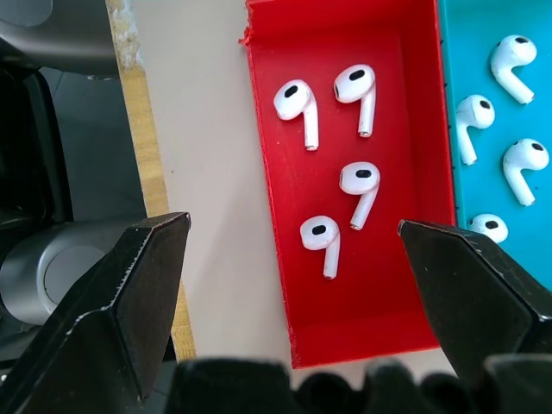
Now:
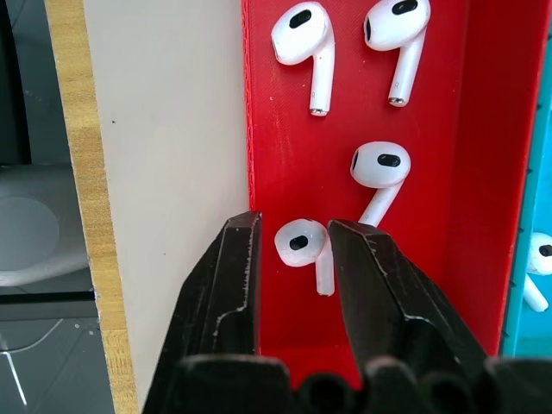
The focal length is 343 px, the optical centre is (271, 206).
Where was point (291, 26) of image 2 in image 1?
[286, 96]
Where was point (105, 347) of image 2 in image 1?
[174, 340]
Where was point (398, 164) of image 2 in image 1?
[370, 175]
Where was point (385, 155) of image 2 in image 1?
[360, 170]
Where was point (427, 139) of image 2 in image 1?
[390, 156]
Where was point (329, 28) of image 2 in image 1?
[310, 94]
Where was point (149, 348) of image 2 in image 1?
[208, 336]
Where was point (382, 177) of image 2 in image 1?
[361, 185]
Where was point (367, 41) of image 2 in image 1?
[337, 98]
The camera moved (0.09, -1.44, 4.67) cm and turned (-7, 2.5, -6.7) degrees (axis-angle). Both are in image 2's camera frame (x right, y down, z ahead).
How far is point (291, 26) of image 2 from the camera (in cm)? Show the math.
Same point in image 1: (286, 96)
Lens distortion: small
Corrected for the turn = (286, 96) rotated by (7, -2.5, 6.7) degrees = (287, 50)
Parallax in y = 50 - 26 = 24 px
Pixels from centre = 50 - 206 = -156 px
Depth = (focal length * move down - pixels from centre * move ahead) / parallax = (343 * (-1.44) - (-156) * 4.67) / 24 = (-493.92 - (-728.52)) / 24 = 234.6 / 24 = 9.8 cm
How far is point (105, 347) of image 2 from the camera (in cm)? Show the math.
Same point in image 1: (174, 340)
Lens distortion: small
Corrected for the turn = (174, 340) rotated by (7, -2.5, 6.7) degrees = (149, 283)
Parallax in y = 283 - 347 = -64 px
Pixels from centre = 283 - 206 = 77 px
Depth = (focal length * move down - pixels from centre * move ahead) / parallax = (343 * (-1.44) - 77 * 4.67) / (-64) = (-493.92 - 359.59) / (-64) = -853.51 / (-64) = 13.3 cm
